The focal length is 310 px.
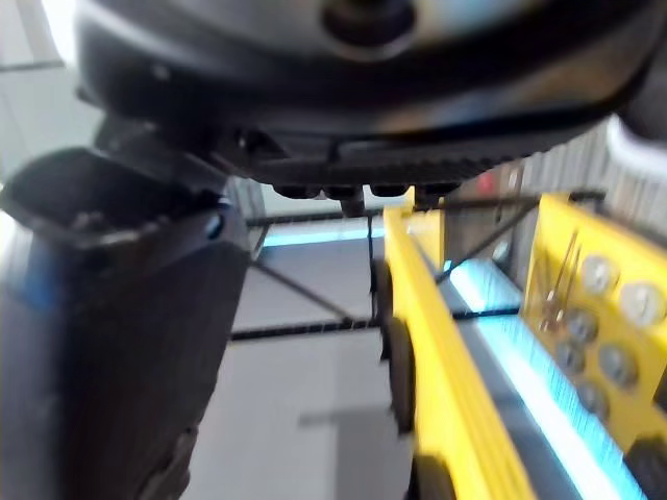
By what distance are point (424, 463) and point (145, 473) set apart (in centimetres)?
45.0

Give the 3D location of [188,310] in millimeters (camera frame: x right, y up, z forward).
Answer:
(-35, -12, 71)

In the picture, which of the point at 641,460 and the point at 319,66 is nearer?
the point at 319,66

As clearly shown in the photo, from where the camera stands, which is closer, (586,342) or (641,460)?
(641,460)

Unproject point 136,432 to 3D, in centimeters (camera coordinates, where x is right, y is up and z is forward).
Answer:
(-4.1, -3.5, 6.2)

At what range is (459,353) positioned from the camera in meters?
0.461

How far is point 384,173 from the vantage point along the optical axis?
0.230ft

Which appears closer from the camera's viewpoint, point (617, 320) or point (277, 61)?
point (277, 61)

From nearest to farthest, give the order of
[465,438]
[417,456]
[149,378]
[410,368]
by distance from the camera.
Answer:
[149,378] < [465,438] < [417,456] < [410,368]

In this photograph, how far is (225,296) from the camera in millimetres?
83

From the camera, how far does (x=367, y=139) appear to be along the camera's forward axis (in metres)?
0.055

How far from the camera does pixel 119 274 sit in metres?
0.052

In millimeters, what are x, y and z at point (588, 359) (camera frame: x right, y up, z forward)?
(676, -280, 861)

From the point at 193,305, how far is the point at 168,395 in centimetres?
2.1

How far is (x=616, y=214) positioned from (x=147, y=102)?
136.0 cm

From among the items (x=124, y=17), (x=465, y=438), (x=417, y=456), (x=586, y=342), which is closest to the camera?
(x=124, y=17)

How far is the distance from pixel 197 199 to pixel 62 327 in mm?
33

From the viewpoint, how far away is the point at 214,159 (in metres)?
0.063

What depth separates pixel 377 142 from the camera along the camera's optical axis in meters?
0.056

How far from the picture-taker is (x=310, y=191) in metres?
0.102

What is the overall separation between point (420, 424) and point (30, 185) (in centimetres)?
63.8

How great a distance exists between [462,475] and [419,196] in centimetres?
36.6

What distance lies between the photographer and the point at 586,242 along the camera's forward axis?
864 millimetres
